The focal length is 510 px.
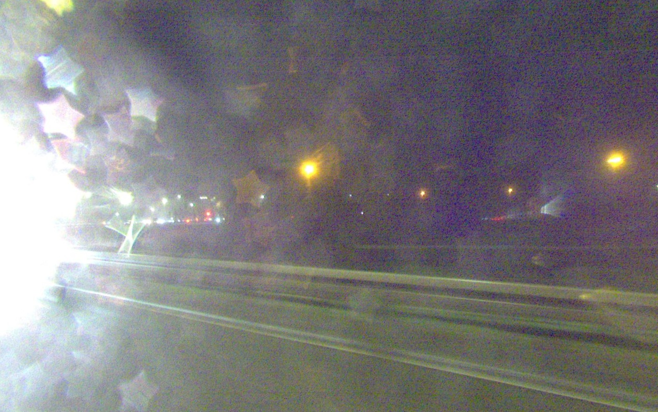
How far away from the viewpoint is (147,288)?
9497mm

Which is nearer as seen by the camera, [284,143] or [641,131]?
[641,131]

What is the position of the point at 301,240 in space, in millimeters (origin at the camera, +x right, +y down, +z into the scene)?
(-688, 814, 12293)

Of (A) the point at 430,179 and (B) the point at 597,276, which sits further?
(A) the point at 430,179

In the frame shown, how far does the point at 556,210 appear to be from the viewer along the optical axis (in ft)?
28.8

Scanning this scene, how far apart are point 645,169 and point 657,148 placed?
0.35 metres

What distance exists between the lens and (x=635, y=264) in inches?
312

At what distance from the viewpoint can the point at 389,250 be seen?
9.66 meters

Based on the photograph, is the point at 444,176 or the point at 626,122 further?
the point at 444,176

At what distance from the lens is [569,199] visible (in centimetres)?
837

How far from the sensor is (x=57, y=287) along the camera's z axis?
11.2 metres

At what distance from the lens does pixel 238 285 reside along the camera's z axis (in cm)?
820

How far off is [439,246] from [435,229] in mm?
747

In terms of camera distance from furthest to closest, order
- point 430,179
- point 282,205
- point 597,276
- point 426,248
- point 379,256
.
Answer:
1. point 282,205
2. point 430,179
3. point 379,256
4. point 426,248
5. point 597,276

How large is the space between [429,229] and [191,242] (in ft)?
23.0

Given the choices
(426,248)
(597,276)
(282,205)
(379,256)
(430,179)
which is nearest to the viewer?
(597,276)

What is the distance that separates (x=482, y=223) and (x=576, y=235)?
1550 millimetres

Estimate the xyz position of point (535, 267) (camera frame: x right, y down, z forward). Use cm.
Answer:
(345, 101, 877)

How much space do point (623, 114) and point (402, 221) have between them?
431cm

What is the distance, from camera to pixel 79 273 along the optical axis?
12.0 meters

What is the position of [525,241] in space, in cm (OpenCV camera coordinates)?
(347, 62, 928)

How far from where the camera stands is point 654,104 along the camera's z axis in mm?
7865

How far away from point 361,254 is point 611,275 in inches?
202
